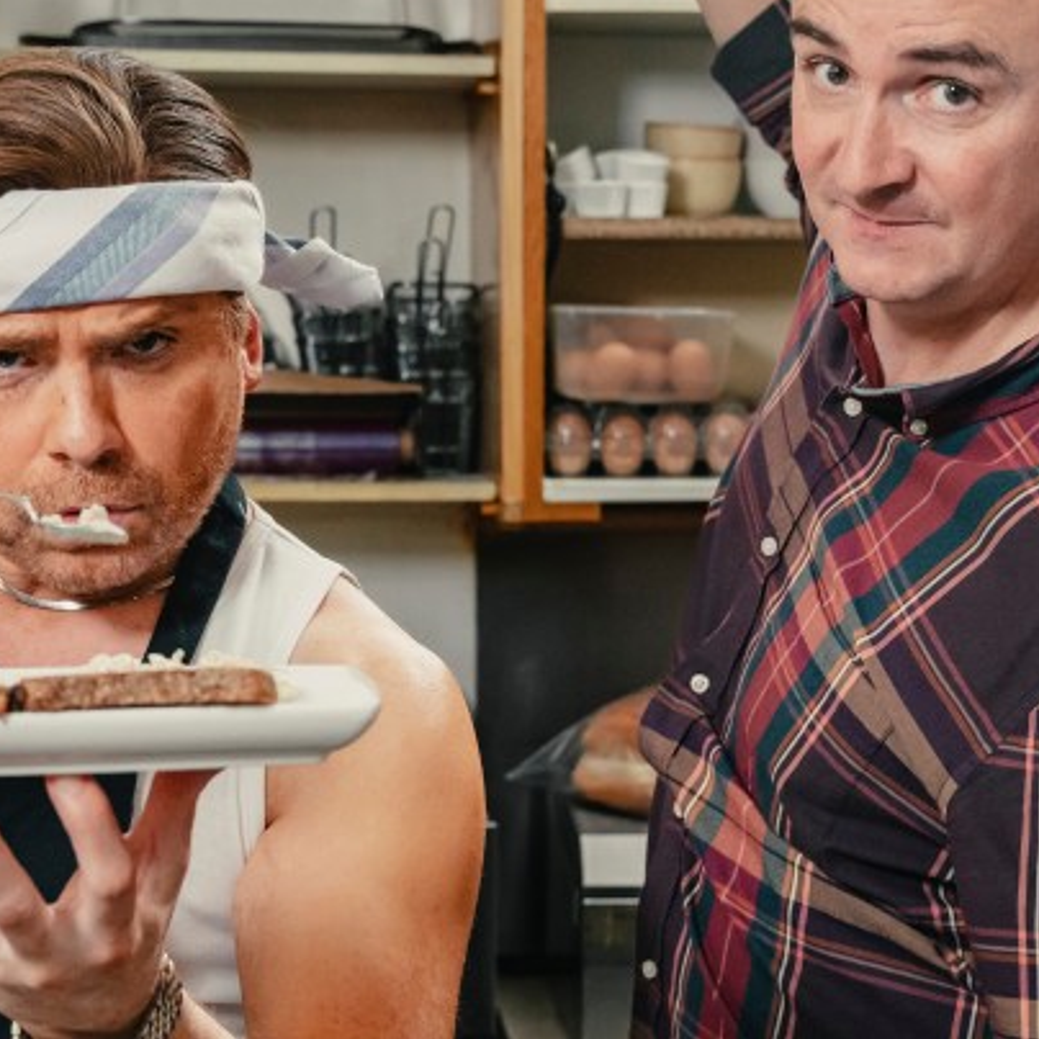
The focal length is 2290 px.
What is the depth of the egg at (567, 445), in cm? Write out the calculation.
Opposite edges: (569, 403), (569, 477)
Real size ≈ 10.2 cm
Size in pixels = 477 - 403 = 74 px
Distance = focal length · real size / size in pixels = 2290 · 10.2 / 74 = 315.6 cm
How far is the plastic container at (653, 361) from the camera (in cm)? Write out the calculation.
Opposite edges: (551, 354), (732, 356)
Real size ≈ 24.8 cm
Size in pixels = √((732 - 551)² + (356 - 354)²) = 181 px
Distance = focal length · real size / size in pixels = 2290 · 24.8 / 181 = 313.8 cm
